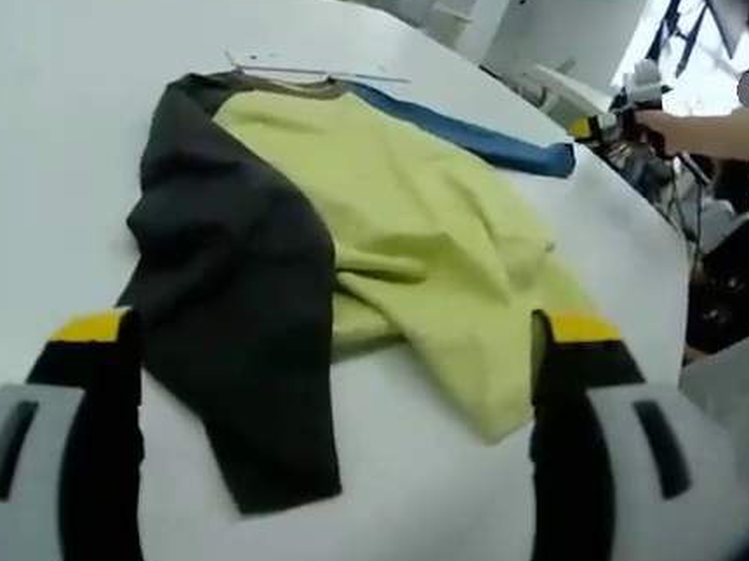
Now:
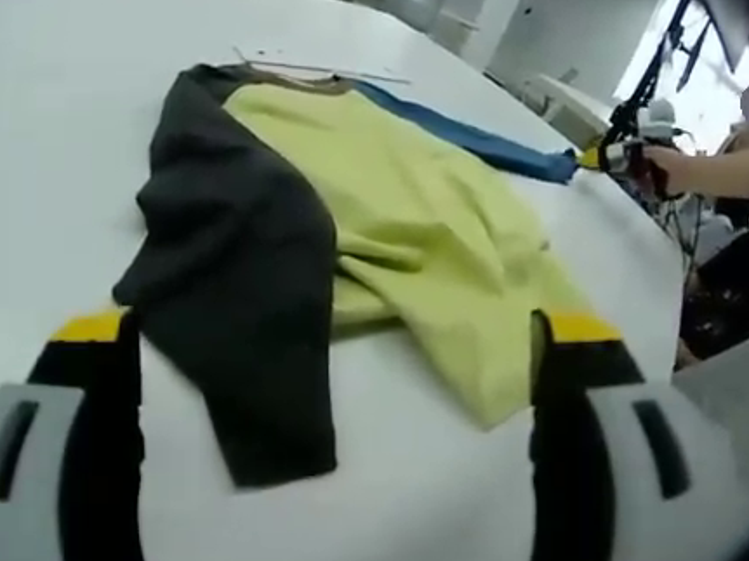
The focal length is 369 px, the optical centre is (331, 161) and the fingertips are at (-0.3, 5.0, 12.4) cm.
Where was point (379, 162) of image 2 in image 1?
[376, 168]
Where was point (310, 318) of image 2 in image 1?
[310, 339]
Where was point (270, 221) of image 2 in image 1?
[266, 240]
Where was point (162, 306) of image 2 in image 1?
[158, 332]
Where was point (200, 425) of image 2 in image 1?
[202, 453]
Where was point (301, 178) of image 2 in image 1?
[297, 191]
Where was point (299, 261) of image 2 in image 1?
[297, 280]
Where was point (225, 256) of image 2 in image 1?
[220, 278]
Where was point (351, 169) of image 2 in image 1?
[348, 178]
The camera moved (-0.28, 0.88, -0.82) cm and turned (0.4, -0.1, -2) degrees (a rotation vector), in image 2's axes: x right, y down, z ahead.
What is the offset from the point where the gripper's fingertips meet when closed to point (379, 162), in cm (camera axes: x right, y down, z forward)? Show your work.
In image 1: (376, 168)
Lens distortion: small
Corrected for the turn = (376, 168) rotated by (-0.4, 0.1, 2) degrees = (376, 172)
Shift in y = 172 - 162 = 10 px
Pixels from centre = 172 - 161 = 11 px
Depth = (focal length · move down - pixels from centre · move ahead) / shift = (369 · 0.88 - 11 · (-0.82)) / 10 = (324.72 - (-9.02)) / 10 = 333.74 / 10 = 33.4 cm
Right of the camera = (x - centre x) · depth / focal length = (379 - 331) · 33.4 / 369 = 4.3 cm
Down from the camera = (y - centre y) · depth / focal length = (162 - 161) · 33.4 / 369 = 0.1 cm
Offset = (right, down, depth) - fingertips = (4.3, 0.1, 33.4) - (-0.3, 5.0, 12.4) = (4.6, -4.9, 21.0) cm
Would closing now pinch that exact spot? no
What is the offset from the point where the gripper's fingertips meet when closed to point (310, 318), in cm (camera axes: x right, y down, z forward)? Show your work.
In image 1: (310, 339)
Lens distortion: too large to triangulate
Estimated depth ≈ 15.9 cm
Right of the camera ≈ -1.0 cm
Down from the camera ≈ 7.3 cm
Offset = (right, down, depth) - fingertips = (-1.0, 7.3, 15.9) - (-0.3, 5.0, 12.4) = (-0.7, 2.3, 3.5) cm
Would closing now pinch that exact spot? no
